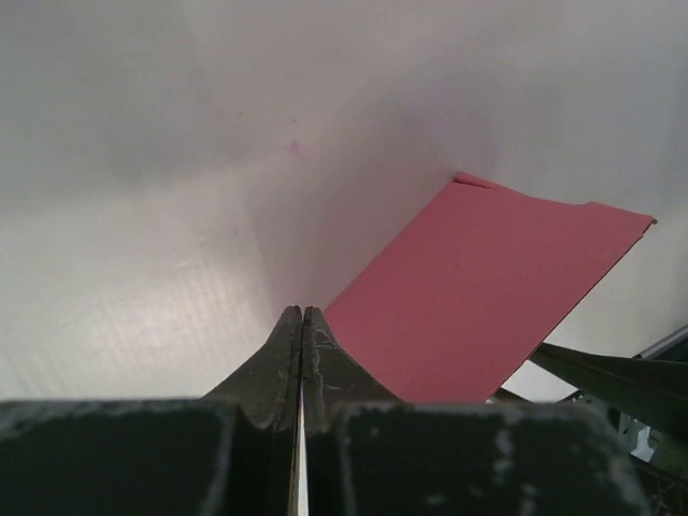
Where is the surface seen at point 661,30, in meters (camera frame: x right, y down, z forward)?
(0.179, -0.128, 0.274)

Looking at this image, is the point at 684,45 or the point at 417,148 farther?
the point at 684,45

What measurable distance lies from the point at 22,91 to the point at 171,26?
0.180 feet

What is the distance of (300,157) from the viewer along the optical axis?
0.200 m

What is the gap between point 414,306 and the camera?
197mm

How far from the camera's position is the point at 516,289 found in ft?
0.566

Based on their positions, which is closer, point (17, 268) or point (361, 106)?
point (17, 268)

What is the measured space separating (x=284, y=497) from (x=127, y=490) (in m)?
0.037

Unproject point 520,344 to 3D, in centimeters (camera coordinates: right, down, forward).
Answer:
(5.9, 2.9, 15.8)

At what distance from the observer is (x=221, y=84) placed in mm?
174

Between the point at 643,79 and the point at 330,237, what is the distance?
213mm

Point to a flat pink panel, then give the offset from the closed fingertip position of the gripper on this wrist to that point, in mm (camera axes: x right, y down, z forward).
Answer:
(484, 284), offset (67, -8, 34)

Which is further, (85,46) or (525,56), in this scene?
(525,56)

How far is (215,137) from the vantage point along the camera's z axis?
0.180m

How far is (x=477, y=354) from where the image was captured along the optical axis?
0.164 meters

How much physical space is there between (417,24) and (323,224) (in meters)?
0.096

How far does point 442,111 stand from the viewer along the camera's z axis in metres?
0.226

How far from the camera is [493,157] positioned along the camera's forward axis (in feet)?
0.824
